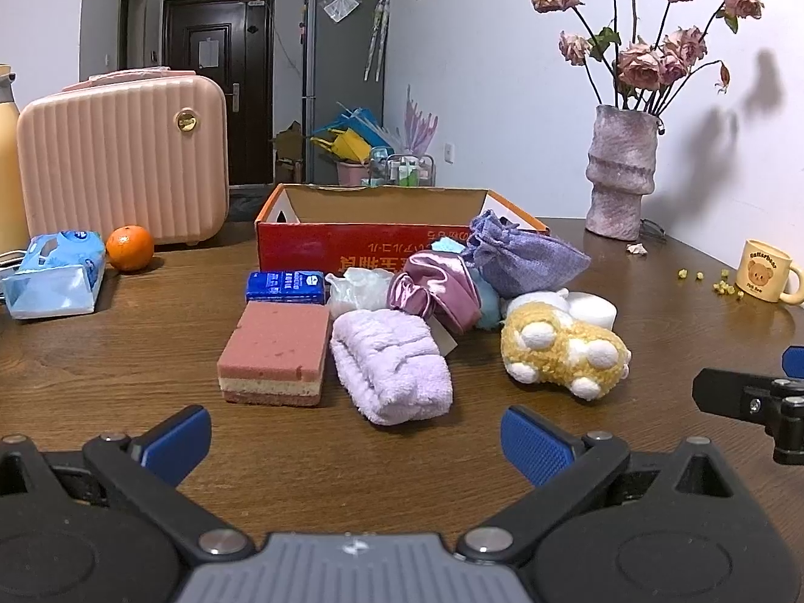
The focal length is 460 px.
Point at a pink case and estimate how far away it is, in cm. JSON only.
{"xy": [117, 150], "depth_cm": 50.7}
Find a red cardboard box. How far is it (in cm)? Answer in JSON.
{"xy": [307, 227], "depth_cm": 45.9}
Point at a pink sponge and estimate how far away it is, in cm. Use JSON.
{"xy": [273, 359], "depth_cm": 29.5}
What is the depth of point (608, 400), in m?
0.306
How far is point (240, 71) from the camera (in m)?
4.135
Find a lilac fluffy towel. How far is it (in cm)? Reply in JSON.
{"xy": [391, 367], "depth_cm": 27.2}
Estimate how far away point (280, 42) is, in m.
4.093
